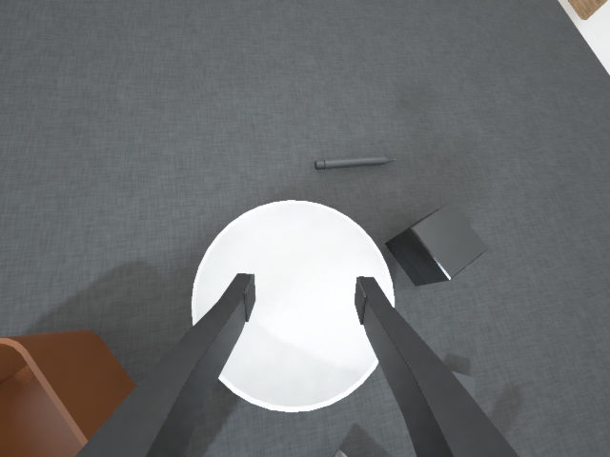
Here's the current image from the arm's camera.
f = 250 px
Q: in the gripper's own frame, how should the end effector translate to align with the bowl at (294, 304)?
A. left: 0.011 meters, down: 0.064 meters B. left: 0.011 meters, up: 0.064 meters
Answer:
A
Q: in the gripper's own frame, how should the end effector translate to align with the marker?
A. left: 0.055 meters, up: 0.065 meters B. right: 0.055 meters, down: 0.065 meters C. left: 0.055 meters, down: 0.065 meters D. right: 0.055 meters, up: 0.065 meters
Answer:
D
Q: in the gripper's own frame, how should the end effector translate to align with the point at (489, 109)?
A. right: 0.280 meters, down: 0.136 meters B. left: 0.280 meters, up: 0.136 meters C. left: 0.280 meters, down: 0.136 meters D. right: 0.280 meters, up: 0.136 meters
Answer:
D
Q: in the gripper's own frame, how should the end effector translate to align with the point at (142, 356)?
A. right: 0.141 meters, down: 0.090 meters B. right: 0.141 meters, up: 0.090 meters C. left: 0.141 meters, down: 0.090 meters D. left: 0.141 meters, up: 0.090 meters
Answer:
C
